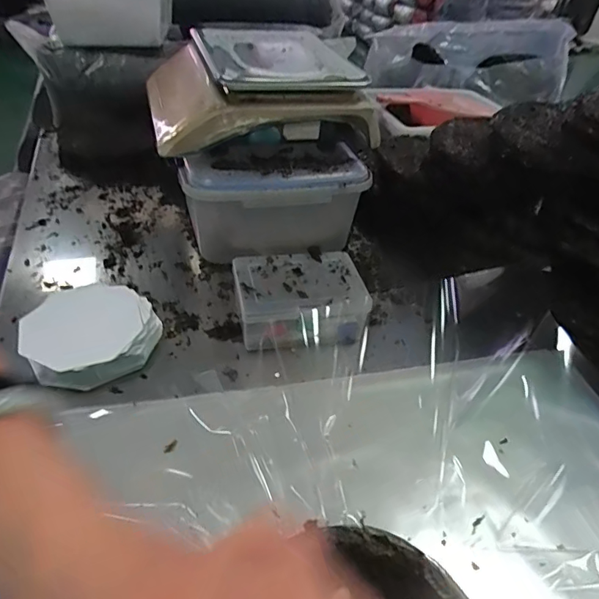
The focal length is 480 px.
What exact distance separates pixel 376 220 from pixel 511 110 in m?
0.300

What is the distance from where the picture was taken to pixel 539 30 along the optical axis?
1575 millimetres

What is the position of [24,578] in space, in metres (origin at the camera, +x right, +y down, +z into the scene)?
(-0.108, 0.109, 0.186)

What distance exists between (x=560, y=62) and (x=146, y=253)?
1.390m

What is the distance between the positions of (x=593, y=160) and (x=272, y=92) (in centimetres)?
43.7

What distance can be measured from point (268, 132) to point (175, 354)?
1.197ft

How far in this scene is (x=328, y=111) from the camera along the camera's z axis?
743 millimetres

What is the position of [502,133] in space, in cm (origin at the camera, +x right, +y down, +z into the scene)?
(30.9, -25.3, 72.6)

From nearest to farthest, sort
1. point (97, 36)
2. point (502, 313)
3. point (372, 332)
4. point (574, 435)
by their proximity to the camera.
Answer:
point (574, 435) → point (372, 332) → point (502, 313) → point (97, 36)

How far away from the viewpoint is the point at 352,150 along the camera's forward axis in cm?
81.2

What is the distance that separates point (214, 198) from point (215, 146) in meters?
0.080

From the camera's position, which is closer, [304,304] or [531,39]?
[304,304]

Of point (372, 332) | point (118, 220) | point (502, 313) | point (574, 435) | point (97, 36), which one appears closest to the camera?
point (574, 435)

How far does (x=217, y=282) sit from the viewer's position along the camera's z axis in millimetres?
768

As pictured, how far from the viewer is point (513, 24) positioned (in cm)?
161.3

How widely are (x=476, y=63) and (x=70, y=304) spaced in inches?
60.18

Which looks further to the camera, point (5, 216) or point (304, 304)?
point (5, 216)

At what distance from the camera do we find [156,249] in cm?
82.3

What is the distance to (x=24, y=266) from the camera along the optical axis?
762 millimetres

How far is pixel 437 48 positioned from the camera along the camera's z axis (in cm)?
155.4

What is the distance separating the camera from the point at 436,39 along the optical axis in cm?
152.6

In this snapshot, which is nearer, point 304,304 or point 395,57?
point 304,304

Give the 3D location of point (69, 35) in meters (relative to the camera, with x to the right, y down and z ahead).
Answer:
(-0.608, -0.698, 1.257)
